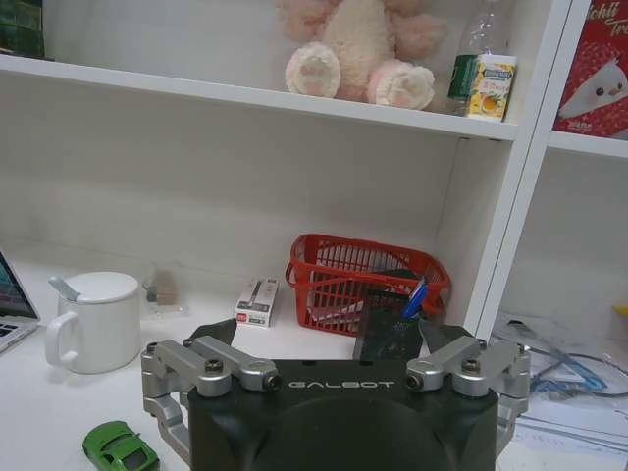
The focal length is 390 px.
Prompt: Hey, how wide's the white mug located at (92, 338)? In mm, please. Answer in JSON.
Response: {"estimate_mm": 95}

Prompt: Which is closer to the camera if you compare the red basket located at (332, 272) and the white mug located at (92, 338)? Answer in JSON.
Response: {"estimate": "white mug"}

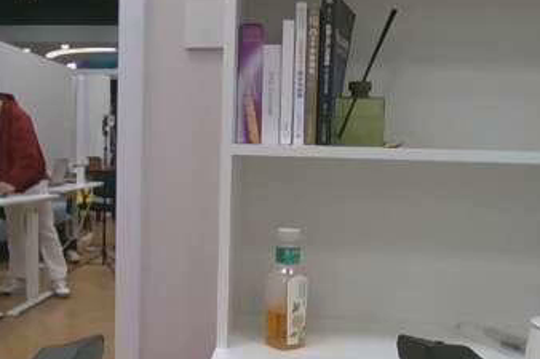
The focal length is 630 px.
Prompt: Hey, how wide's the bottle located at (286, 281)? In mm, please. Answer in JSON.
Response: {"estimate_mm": 70}

